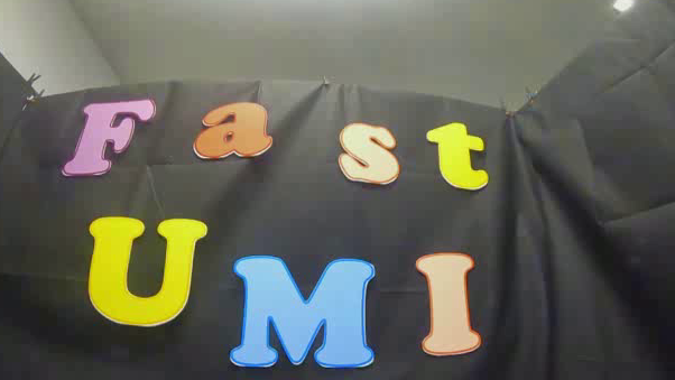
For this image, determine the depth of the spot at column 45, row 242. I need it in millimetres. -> 840 millimetres
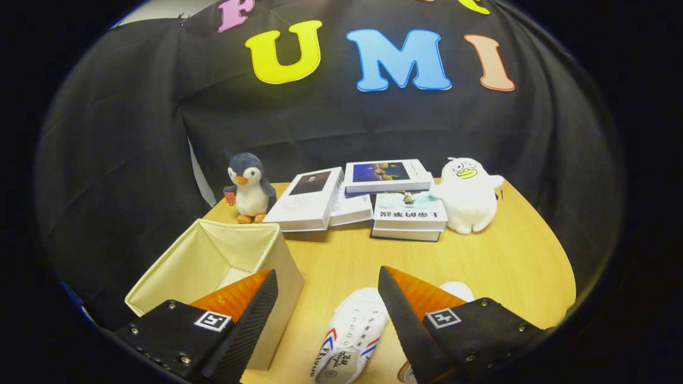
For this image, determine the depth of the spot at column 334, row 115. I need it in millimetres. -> 751 millimetres
